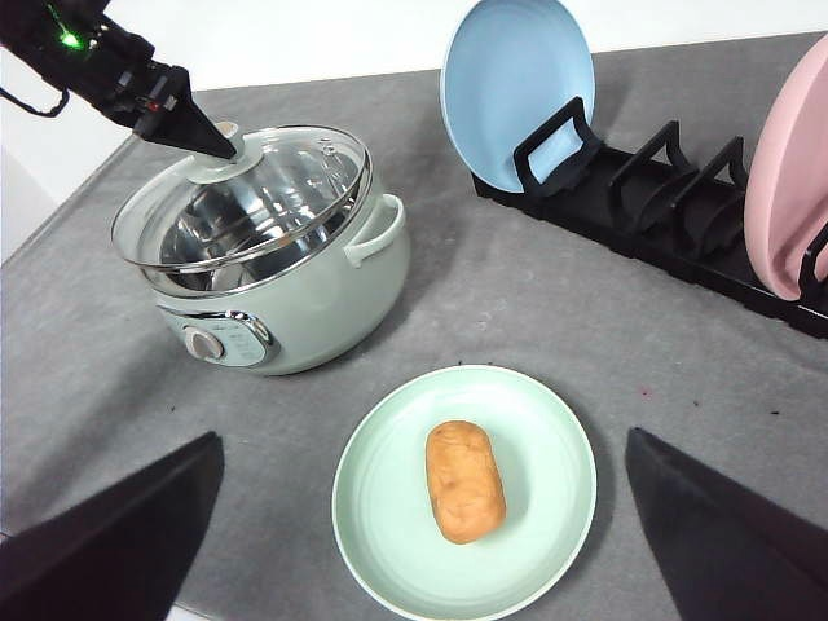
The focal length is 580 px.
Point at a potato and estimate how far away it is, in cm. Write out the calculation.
Location: (465, 480)
Edge pixels: (448, 421), (477, 539)
Span in the image = sqrt((477 - 448)^2 + (539 - 421)^2) = 122 px
Actual span ≈ 8.7 cm
Distance = focal length * actual span / span in the image = 580 * 8.7 / 122 = 41.4 cm
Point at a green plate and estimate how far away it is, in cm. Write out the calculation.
Location: (377, 511)
Edge pixels: (333, 492), (597, 492)
Span in the image = 597 - 333 = 264 px
Actual span ≈ 19.8 cm
Distance = focal length * actual span / span in the image = 580 * 19.8 / 264 = 43.5 cm
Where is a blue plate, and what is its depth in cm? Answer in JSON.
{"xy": [511, 84], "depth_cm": 62.2}
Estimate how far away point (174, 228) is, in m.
0.59
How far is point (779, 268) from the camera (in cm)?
42.4
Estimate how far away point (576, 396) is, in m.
0.48
